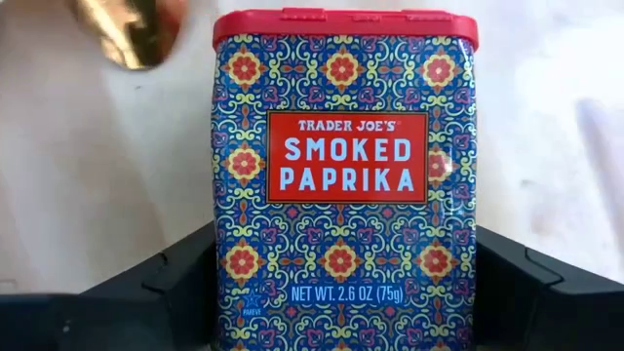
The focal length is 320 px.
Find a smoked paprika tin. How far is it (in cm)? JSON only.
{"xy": [345, 111], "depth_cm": 7.4}
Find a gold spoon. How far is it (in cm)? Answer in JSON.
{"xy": [133, 25], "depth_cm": 11.7}
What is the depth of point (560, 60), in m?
0.140
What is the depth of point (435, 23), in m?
0.073
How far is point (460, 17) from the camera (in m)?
0.074
